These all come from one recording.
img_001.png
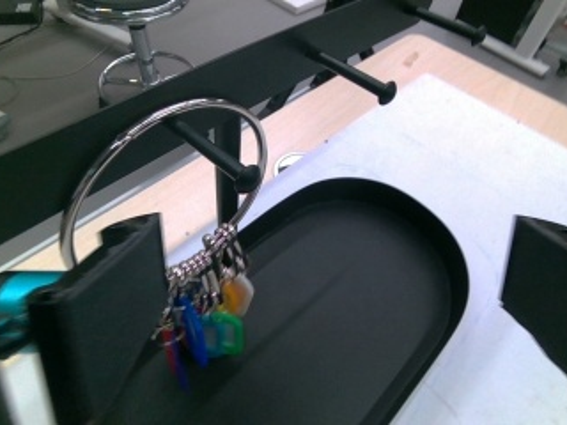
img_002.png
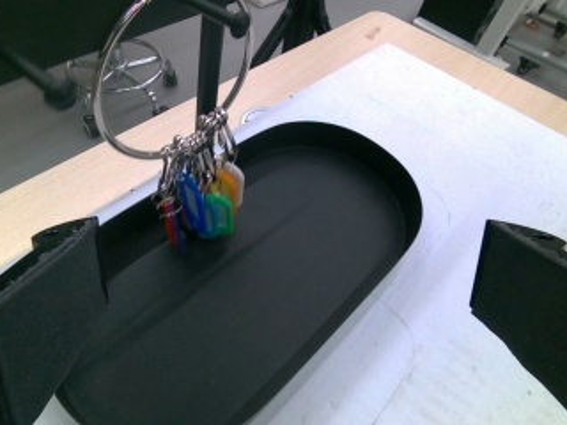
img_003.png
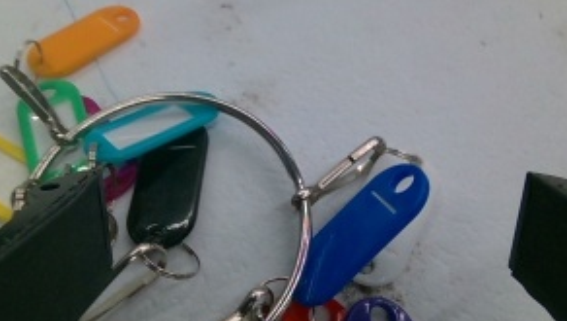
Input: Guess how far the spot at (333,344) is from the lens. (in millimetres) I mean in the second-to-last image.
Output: The spot at (333,344) is at a depth of 259 millimeters.
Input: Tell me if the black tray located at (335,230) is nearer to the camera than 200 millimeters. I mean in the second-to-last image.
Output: Nope
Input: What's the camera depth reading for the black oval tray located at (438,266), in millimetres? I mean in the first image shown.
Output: Relative to the camera, the black oval tray located at (438,266) sits at a depth of 307 millimeters.
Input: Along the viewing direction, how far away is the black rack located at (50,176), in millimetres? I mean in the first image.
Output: Along the camera's viewing axis, the black rack located at (50,176) is 107 millimeters out.
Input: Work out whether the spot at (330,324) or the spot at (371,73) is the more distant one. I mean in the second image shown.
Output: Between the spot at (371,73) and the spot at (330,324), the one that lies farther from the camera is the spot at (371,73).
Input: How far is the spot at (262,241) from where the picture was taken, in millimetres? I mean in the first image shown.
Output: The spot at (262,241) appears at a camera distance of 307 millimeters.
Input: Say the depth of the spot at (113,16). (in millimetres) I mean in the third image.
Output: The distance from the camera to the spot at (113,16) is 174 millimeters.
